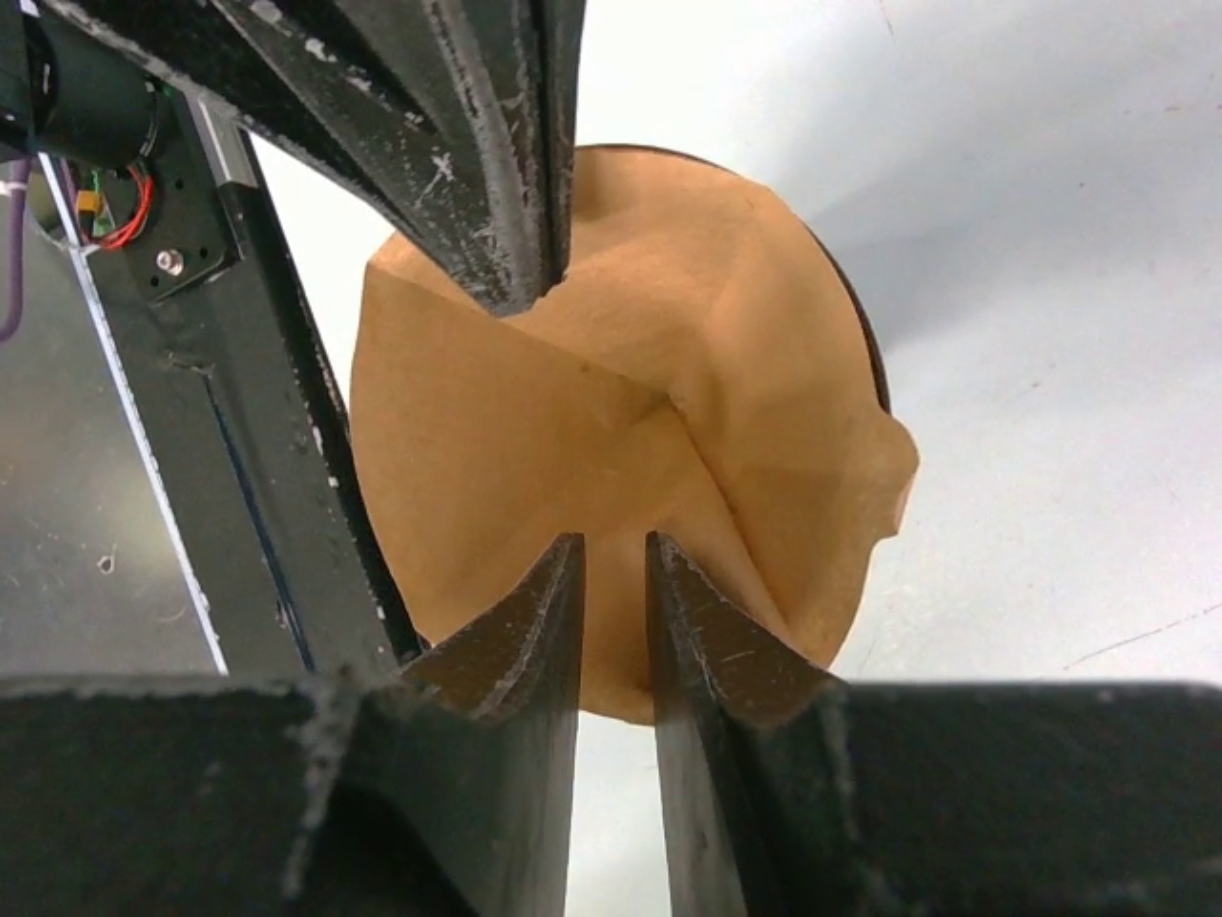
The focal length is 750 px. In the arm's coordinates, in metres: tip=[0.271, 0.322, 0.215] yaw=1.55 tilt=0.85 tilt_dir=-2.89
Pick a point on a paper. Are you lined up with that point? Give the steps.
Paper: at (680, 392)
Spot straight below the gripper: (629, 537)
Gap right in the picture ≈ 0.004 m
Gap up in the picture ≈ 0.031 m
Picture right, in the arm's axes = (cos(yaw), sin(yaw)) = (cos(1.55), sin(1.55)) = (0.021, 1.000)
Picture up, in the arm's axes = (-sin(yaw), cos(yaw)) = (-1.000, 0.021)
Move = gap right × picture right + gap up × picture up = 0.004 × (0.021, 1.000) + 0.031 × (-1.000, 0.021) = (-0.031, 0.005) m
New position = tip + move = (0.271, 0.322) + (-0.031, 0.005) = (0.240, 0.327) m
Distance to move = √((-0.031)² + 0.005²) = 0.031 m
Lined up (within 0.02 m)? 0.031 ≥ 0.02, so no
